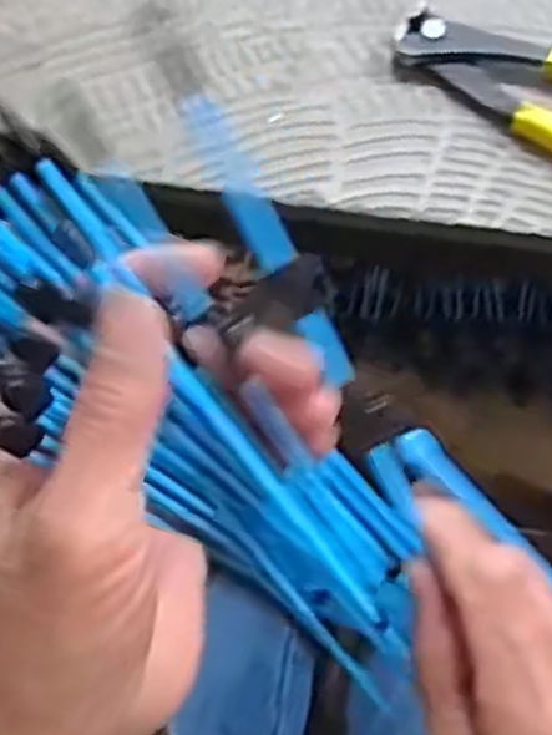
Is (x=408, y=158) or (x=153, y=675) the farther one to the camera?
(x=408, y=158)

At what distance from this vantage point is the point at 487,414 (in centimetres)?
91.8

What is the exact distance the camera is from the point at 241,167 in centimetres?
38.0

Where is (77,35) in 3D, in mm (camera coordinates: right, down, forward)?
(-84, -143, 412)

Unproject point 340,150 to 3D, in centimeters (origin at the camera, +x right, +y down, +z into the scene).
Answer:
(2.7, -8.9, 38.4)

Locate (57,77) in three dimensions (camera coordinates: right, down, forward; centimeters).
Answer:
(-9.0, -12.1, 40.2)

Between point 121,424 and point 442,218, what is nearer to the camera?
point 121,424

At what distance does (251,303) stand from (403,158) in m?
0.16

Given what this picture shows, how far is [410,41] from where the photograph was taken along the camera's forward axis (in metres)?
0.39

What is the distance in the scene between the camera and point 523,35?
1.308ft

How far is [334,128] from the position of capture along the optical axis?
0.39 meters

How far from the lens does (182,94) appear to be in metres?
0.40

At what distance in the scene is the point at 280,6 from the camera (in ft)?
1.35

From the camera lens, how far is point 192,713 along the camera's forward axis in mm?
506

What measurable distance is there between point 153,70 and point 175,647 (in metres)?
0.25

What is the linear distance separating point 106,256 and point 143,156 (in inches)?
5.86

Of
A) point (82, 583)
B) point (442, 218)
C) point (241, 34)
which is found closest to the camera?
point (82, 583)

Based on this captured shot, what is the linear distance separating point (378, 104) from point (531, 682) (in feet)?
0.80

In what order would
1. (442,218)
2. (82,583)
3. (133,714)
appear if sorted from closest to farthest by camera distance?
1. (82,583)
2. (133,714)
3. (442,218)

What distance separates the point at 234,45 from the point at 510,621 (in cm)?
27.3

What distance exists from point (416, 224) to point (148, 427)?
0.591ft

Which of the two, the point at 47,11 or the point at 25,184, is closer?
the point at 25,184

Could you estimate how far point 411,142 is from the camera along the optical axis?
0.38m
